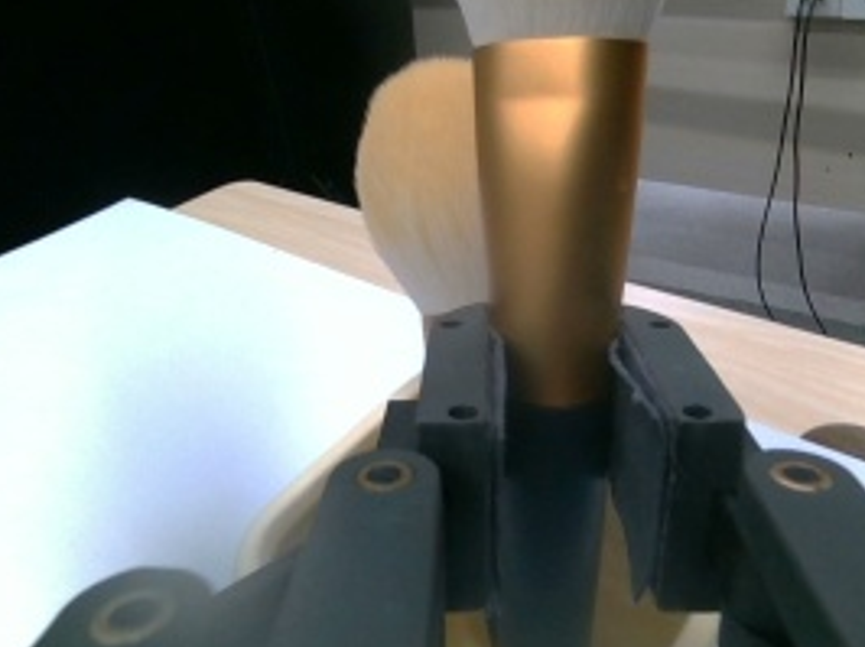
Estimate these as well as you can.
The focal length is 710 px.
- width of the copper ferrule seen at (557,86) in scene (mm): 18
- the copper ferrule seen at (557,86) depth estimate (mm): 81
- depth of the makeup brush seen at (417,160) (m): 0.118
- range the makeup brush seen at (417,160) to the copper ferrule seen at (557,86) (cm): 4.2
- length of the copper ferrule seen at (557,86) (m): 0.046
